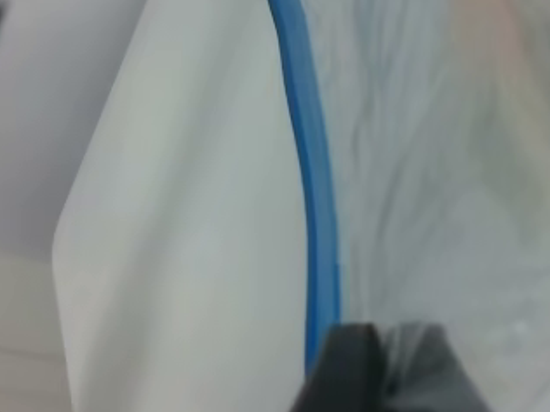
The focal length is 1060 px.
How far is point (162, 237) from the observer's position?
0.583m

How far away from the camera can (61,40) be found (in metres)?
0.794

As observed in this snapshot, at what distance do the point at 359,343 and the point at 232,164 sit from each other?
16.23 inches

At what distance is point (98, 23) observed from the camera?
0.790 meters

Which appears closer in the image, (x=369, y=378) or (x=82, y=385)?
(x=369, y=378)

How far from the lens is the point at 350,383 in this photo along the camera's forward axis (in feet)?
0.332

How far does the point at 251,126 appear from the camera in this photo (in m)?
0.510

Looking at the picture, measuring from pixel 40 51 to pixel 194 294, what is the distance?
34.5 cm

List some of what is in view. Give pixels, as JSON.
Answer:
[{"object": "strip", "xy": [301, 91]}, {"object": "bag", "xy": [491, 159]}]

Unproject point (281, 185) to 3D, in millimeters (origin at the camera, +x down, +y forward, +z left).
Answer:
(-9, 464, -3)

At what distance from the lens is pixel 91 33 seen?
794 millimetres

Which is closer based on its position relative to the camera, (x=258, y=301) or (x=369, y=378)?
(x=369, y=378)

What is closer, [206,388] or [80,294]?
[206,388]

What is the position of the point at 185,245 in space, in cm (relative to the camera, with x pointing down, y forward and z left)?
(2.0, 55.1, 4.6)

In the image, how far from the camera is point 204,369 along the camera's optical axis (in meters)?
0.490

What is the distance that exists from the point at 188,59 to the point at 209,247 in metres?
0.146

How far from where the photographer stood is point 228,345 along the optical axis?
18.64 inches

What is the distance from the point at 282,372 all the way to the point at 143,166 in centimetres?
25.4
